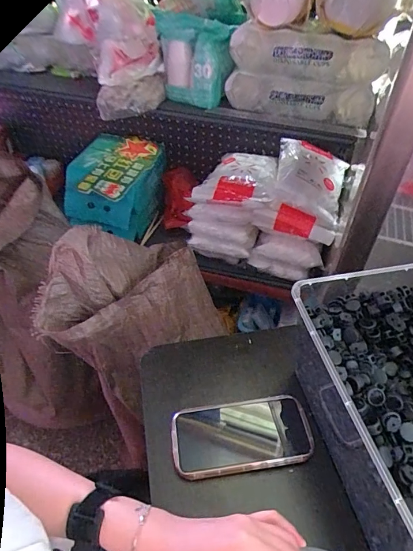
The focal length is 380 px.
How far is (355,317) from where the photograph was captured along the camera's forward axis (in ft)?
1.486

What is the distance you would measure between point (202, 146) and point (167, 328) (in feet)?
2.041

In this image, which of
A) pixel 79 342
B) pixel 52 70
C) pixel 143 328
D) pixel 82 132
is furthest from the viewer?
pixel 82 132

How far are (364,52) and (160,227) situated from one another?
679mm

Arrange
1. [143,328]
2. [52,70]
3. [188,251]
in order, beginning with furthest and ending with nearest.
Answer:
[52,70] → [188,251] → [143,328]

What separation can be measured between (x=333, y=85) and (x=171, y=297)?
0.499 meters

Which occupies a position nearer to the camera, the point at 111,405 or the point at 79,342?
the point at 79,342

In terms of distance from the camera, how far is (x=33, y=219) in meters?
0.909

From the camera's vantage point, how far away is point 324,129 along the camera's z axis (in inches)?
28.65

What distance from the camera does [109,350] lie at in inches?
28.69

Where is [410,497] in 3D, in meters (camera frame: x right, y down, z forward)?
(0.160, 0.174, 0.302)

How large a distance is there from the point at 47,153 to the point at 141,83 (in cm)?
75.3

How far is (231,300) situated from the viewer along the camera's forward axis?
52.25 inches

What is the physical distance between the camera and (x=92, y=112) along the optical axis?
3.755 feet

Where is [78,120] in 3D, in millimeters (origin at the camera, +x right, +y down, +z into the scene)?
(-399, -482, 1197)

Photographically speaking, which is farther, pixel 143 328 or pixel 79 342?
pixel 143 328

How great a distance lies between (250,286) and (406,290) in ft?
1.999

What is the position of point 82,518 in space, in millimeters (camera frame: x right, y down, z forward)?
(-119, 233, 370)

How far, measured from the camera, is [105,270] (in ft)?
2.360

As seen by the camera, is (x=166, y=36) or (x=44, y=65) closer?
(x=166, y=36)

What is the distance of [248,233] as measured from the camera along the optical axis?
99.4 centimetres

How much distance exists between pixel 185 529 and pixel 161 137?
1.030 m

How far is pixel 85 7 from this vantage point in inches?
32.54
